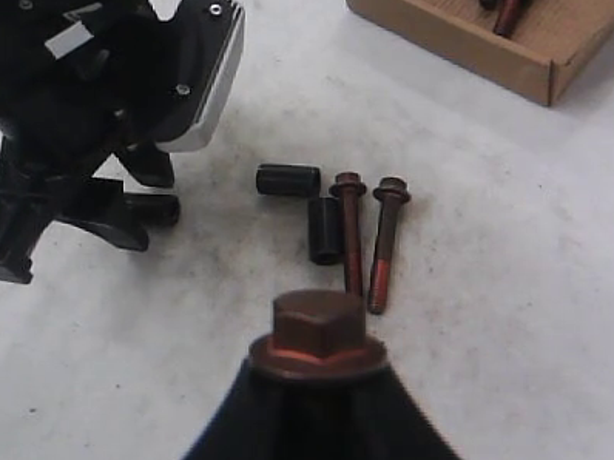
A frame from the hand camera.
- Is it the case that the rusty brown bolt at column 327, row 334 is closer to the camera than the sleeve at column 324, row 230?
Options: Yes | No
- Yes
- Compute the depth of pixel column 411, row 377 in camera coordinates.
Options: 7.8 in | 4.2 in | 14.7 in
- 14.7 in
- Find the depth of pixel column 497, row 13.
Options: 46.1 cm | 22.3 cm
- 46.1 cm
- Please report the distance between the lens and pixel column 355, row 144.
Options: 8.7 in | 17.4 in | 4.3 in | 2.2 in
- 17.4 in
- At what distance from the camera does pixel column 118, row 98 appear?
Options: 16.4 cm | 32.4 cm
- 32.4 cm
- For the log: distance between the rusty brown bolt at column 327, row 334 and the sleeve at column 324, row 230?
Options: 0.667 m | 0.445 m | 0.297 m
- 0.297 m
